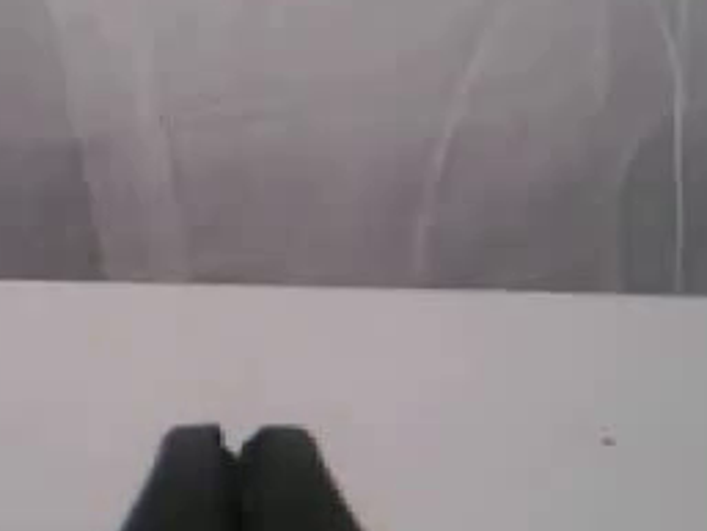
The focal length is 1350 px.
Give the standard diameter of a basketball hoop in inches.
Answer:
18 inches
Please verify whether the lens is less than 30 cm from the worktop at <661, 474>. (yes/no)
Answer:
No
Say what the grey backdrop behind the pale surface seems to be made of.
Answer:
fabric or plastic sheeting
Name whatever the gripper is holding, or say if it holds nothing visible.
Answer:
nothing visible
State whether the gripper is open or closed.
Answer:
closed, or nearly so
